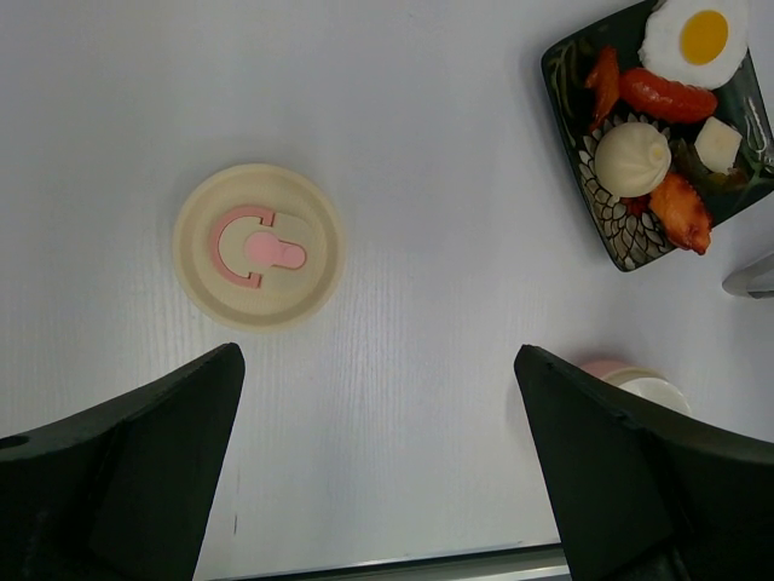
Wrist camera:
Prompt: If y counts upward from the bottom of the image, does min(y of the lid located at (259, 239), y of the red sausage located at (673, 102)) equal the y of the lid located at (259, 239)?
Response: yes

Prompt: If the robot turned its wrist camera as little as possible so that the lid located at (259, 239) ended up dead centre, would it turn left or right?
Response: left

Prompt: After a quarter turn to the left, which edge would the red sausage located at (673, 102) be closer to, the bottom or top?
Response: top

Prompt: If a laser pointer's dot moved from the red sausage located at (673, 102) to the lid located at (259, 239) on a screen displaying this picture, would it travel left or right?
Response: left

